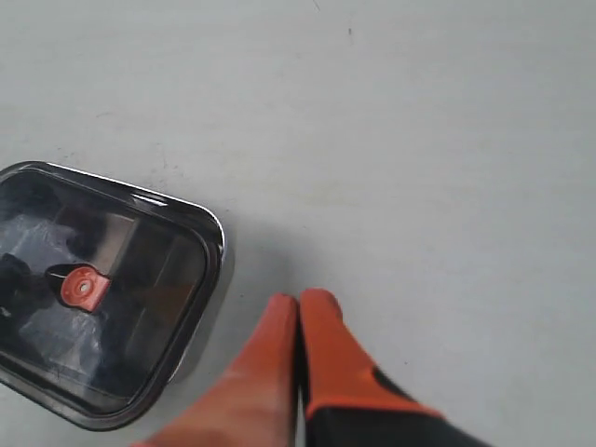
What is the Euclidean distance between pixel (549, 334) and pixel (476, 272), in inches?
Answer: roughly 2.7in
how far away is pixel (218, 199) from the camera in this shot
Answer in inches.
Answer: The camera is 17.3in from pixel (218, 199).
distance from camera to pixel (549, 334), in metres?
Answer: Roughly 0.349m from the viewpoint.
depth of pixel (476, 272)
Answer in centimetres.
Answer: The depth is 37.5cm.
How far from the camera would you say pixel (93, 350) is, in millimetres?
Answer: It's 349mm away.
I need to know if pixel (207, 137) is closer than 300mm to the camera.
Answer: no
